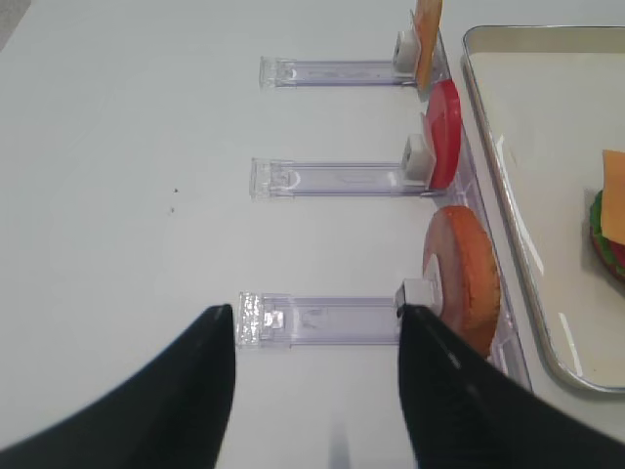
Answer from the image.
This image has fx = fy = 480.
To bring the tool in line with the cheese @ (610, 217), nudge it right.
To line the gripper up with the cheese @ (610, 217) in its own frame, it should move 20.3 cm to the right and 5.2 cm down.
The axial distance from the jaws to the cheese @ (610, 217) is 20.0 cm.
